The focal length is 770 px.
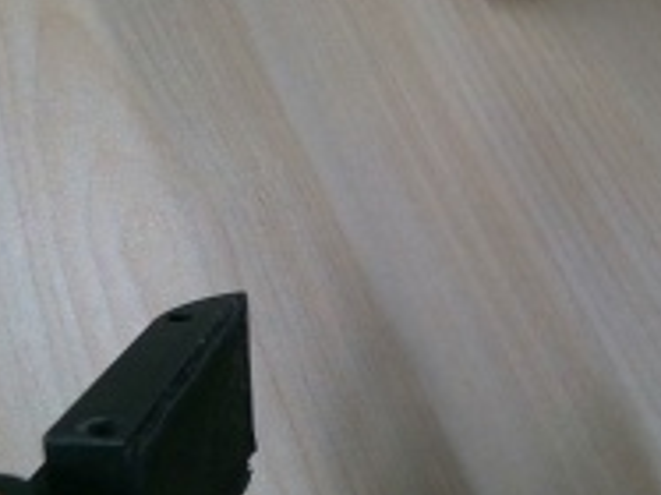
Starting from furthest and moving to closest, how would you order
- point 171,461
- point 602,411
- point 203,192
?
1. point 203,192
2. point 602,411
3. point 171,461

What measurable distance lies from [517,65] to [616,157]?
2.7 centimetres

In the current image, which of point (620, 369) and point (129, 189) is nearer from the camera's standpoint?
point (620, 369)

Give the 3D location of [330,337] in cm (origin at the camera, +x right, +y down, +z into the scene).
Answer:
(0.0, 1.6, 13.9)

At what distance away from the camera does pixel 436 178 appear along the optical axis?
145mm

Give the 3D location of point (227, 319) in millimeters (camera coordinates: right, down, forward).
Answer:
(-12, 9, 93)

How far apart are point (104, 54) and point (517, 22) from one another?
85mm

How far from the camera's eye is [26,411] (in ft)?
0.47

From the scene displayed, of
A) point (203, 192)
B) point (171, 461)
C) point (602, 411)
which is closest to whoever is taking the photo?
point (171, 461)

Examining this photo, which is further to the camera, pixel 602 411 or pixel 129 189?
pixel 129 189

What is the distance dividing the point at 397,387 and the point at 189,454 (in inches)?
2.43

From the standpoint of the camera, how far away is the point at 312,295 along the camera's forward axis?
142 millimetres

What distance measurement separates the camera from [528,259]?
137 mm

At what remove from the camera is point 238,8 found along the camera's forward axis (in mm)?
165

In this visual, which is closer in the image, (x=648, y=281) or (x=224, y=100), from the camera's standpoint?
(x=648, y=281)

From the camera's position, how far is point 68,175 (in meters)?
0.16

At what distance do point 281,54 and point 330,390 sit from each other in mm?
69

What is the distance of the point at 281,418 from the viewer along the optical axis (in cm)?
13.6

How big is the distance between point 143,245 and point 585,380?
3.37 inches

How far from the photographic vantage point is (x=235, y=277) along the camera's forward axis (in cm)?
14.6

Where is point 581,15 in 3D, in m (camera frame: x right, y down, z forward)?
(0.050, -0.046, 0.151)

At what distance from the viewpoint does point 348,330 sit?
13.9 centimetres

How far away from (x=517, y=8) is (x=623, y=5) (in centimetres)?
2.1
